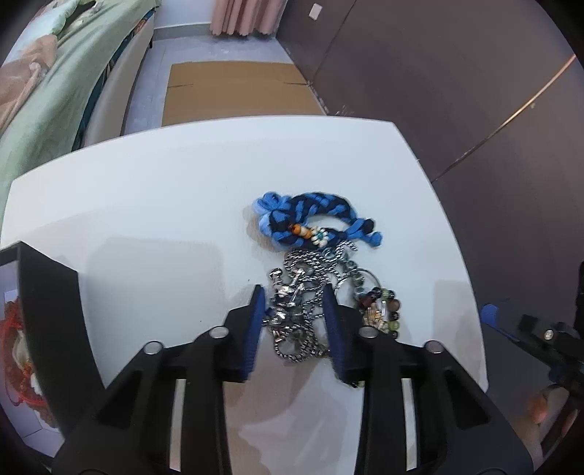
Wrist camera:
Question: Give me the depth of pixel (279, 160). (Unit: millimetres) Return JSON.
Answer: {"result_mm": 168}

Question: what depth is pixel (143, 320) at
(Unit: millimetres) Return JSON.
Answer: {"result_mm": 102}

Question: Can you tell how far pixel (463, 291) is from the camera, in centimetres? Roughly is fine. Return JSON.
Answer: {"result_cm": 18}

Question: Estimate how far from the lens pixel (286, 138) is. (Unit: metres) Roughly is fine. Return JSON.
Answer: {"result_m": 0.18}

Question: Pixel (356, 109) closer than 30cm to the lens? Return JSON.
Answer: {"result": false}

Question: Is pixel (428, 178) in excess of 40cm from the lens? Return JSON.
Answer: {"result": true}

